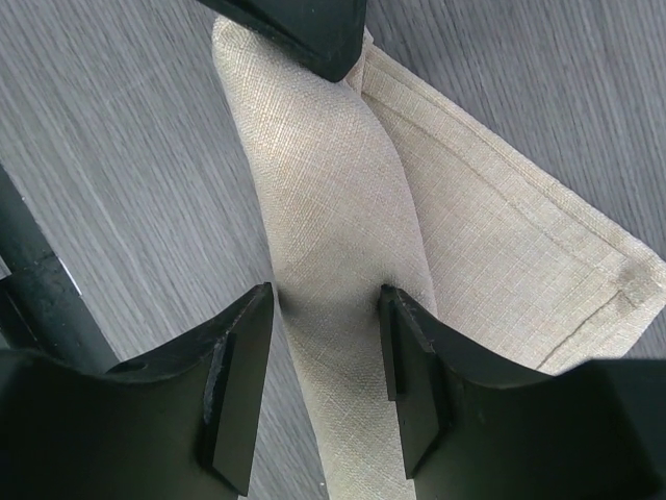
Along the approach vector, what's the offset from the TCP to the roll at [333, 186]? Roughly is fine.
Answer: 15 millimeters
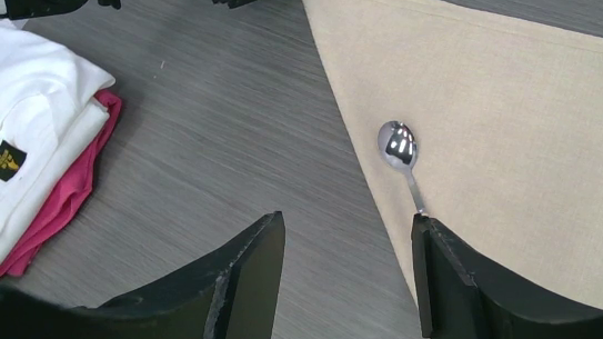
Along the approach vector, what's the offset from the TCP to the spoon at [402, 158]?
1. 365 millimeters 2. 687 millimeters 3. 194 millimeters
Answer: 3. 194 millimeters
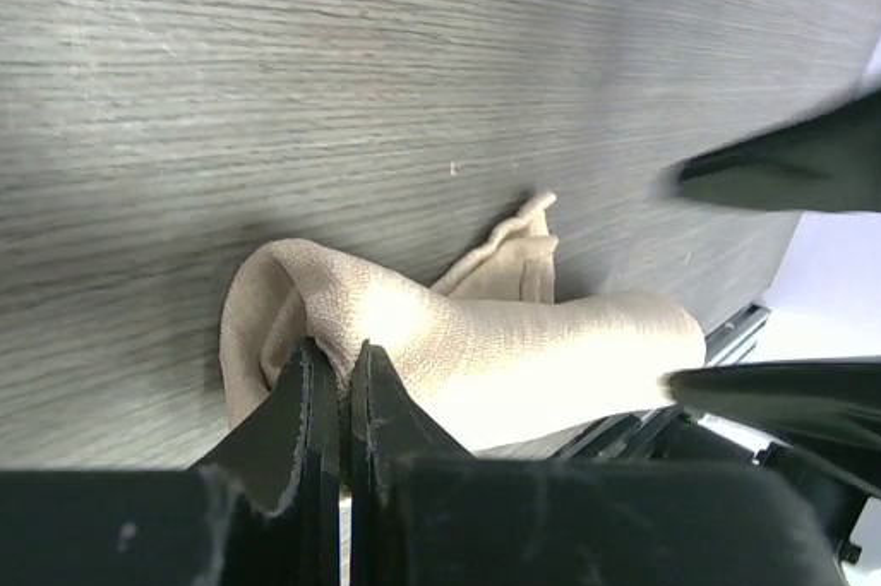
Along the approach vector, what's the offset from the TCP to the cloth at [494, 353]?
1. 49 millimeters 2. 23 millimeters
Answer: 2. 23 millimeters
